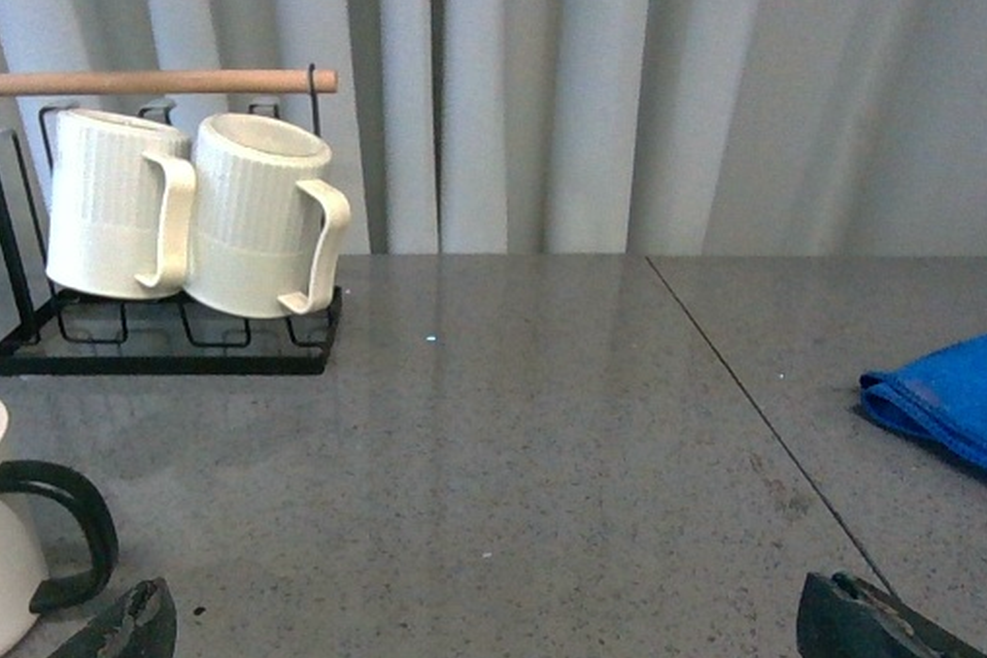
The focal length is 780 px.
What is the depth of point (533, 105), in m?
0.69
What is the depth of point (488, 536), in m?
0.36
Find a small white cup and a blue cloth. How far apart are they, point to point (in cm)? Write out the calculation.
Small white cup: at (121, 183), depth ≈ 43.7 cm
Blue cloth: at (954, 396), depth ≈ 41.4 cm
Difference across the image ≈ 47.4 cm
Depth difference = 43.7 - 41.4 = 2.3 cm
Distance = √(difference across the image² + depth difference²) = √(47.4² + 2.3²) = 47.5 cm
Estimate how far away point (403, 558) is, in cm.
34.8
